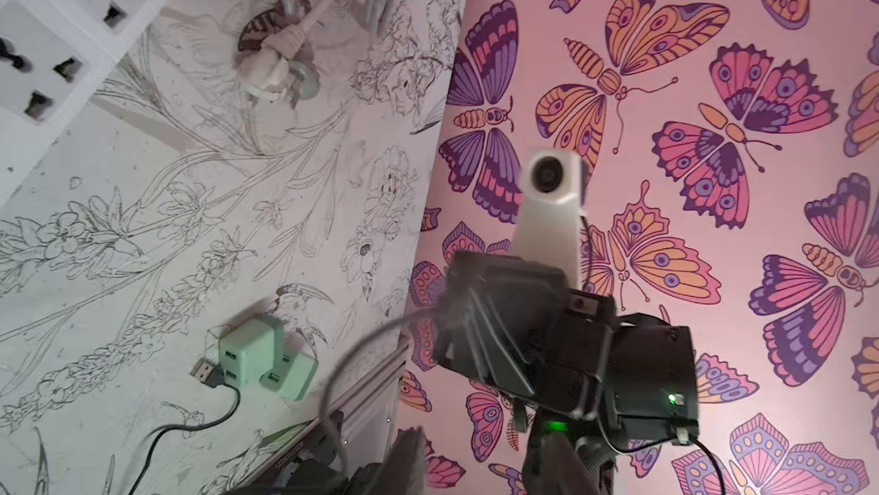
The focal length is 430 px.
In the wrist camera image, what side-to-side and up-down translation aligns the tool tip with the white plastic power strip?
[A] right by 186 millimeters, up by 70 millimeters [B] left by 186 millimeters, down by 70 millimeters [C] left by 186 millimeters, up by 70 millimeters [D] right by 186 millimeters, down by 70 millimeters
Answer:
[C]
What's the approach distance from the fingertips to the white plastic power strip?
[A] 65 millimeters [B] 36 millimeters [C] 117 millimeters
Answer:
[C]
